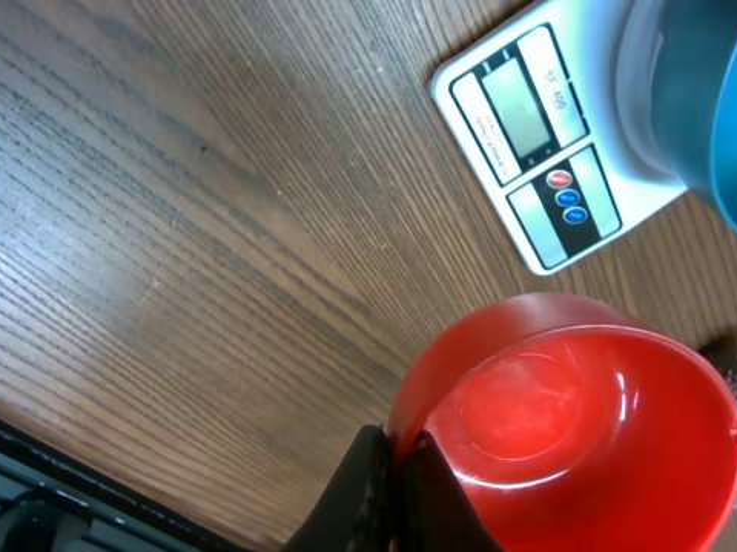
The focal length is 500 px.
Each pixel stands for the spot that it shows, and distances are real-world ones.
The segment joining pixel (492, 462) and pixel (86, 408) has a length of 274 millimeters.
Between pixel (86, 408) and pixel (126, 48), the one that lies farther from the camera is pixel (86, 408).
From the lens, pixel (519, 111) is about 251 millimeters away.
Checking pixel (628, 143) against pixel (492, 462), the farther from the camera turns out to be pixel (628, 143).
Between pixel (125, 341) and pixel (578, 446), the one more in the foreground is pixel (578, 446).
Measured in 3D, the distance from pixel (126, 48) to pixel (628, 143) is 254 millimeters.
